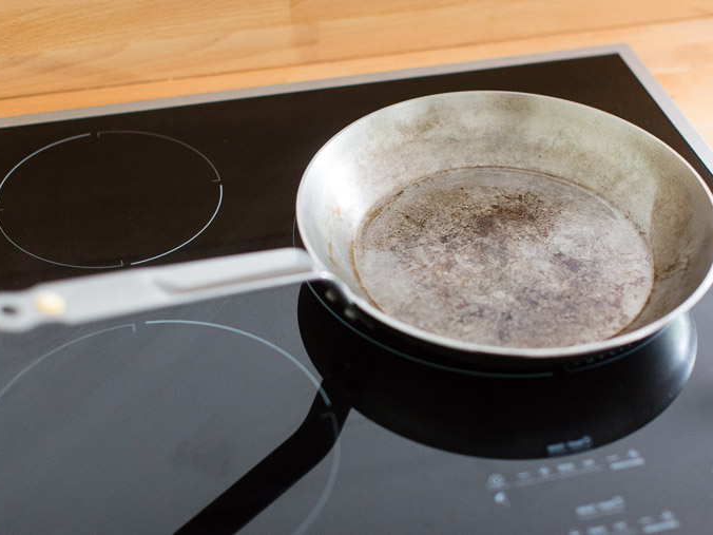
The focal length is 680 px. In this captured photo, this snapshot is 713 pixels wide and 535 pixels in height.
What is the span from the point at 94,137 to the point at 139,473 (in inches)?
15.5

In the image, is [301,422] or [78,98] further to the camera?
[78,98]

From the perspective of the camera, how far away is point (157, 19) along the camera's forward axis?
723mm

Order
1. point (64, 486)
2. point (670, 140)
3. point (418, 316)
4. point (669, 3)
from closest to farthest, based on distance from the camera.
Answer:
point (64, 486), point (418, 316), point (670, 140), point (669, 3)

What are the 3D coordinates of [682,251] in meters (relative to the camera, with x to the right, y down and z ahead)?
(0.27, -0.01, 0.56)

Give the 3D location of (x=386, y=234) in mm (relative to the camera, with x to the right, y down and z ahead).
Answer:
(27, -29, 604)

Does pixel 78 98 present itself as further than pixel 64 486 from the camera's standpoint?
Yes

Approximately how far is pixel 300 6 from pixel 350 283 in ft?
1.23

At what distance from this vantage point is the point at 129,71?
76cm

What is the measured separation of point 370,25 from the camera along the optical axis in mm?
789

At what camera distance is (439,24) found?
0.81 m

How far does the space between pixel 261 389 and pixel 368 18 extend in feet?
1.58

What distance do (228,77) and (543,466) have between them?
1.83 ft

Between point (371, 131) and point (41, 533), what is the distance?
16.4 inches

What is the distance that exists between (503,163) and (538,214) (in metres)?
0.08

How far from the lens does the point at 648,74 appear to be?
0.78 meters

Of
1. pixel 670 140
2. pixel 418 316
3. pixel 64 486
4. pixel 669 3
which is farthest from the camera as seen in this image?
pixel 669 3

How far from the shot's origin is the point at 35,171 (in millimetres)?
666

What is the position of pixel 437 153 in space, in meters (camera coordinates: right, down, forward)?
(0.08, -0.11, 0.67)

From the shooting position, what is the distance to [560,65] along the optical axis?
2.62 ft

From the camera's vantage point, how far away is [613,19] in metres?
0.86

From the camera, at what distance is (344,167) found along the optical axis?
24.1 inches
